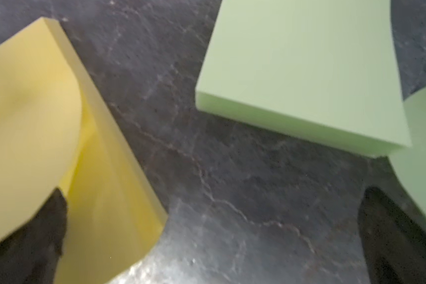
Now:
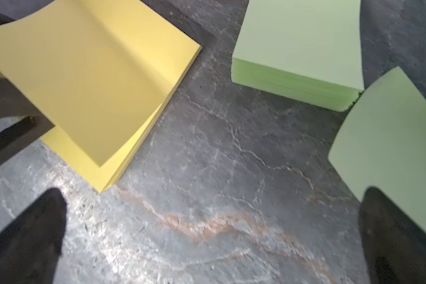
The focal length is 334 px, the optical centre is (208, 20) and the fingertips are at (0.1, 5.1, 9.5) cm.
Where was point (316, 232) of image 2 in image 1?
out of view
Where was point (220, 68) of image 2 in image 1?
[183, 84]
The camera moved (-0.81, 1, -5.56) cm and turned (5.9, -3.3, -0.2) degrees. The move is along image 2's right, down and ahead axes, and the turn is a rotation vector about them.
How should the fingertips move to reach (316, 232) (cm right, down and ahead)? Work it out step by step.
Match in image 1: out of view, so can't triangulate
Estimated depth: about 15.5 cm
Right of the camera: about 5.0 cm
Down from the camera: about 9.2 cm
From the fingertips = (right, down, depth) - fingertips = (5.0, 9.2, 15.5) - (0.1, 5.1, 9.5) = (4.9, 4.1, 6.0) cm
Would closing now pinch that exact spot? no
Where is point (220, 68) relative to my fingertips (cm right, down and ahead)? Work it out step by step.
Match in image 1: (183, 84)
Lens distortion: small
With the camera's turn undone = (183, 84) rotated by (-5.9, 3.3, 0.2) degrees = (202, 120)
Disparity in y = 120 - 68 = 52 px
Pixels from centre = 120 - 20 = 100 px
Depth = (focal length * move down - pixels from centre * move ahead) / disparity = (334 * 1 - 100 * (-5.56)) / 52 = (334 - (-556)) / 52 = 890 / 52 = 17.1 cm
Right of the camera: about 0.6 cm
Down from the camera: about 2.3 cm
From the fingertips = (right, down, depth) - fingertips = (0.6, 2.3, 17.1) - (0.1, 5.1, 9.5) = (0.5, -2.8, 7.6) cm
Would closing now pinch that exact spot? no
